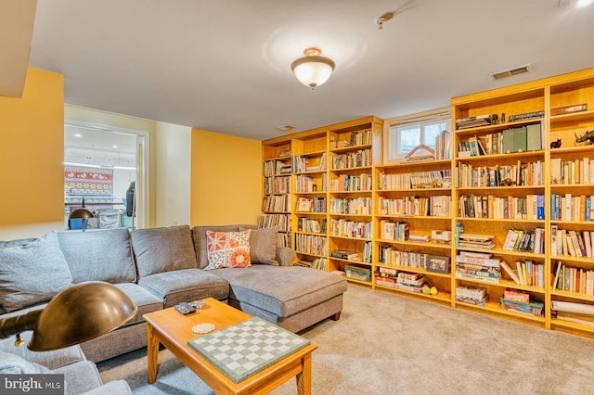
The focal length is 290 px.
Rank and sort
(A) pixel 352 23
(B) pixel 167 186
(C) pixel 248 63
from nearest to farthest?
(A) pixel 352 23 → (C) pixel 248 63 → (B) pixel 167 186

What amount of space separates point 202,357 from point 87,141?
205 inches

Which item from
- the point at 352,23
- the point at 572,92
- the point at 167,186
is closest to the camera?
the point at 352,23

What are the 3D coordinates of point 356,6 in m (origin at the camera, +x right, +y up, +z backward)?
(0.33, 1.06, -1.59)

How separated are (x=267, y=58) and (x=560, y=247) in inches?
119

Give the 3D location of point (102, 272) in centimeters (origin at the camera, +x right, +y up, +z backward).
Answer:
(-170, -65, -250)

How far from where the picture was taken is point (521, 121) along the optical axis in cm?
276

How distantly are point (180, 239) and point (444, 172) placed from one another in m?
3.06

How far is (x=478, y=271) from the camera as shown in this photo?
2.95 m

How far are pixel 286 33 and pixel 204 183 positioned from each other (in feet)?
9.52

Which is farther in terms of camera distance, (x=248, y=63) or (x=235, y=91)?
(x=235, y=91)

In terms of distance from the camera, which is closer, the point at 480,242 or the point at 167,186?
the point at 480,242

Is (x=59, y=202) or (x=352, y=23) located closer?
(x=352, y=23)

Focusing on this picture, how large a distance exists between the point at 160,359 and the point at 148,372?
0.28 meters

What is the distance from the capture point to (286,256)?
3416 millimetres

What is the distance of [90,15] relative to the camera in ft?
5.48

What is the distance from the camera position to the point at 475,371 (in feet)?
6.43

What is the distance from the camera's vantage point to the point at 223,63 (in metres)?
2.25

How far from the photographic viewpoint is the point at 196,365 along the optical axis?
1.42m

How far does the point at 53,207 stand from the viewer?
2.48 meters

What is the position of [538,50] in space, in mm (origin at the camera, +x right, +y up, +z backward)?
(1764, 1073, -2088)

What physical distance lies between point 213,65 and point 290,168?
2.58 m

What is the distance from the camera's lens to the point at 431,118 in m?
3.56
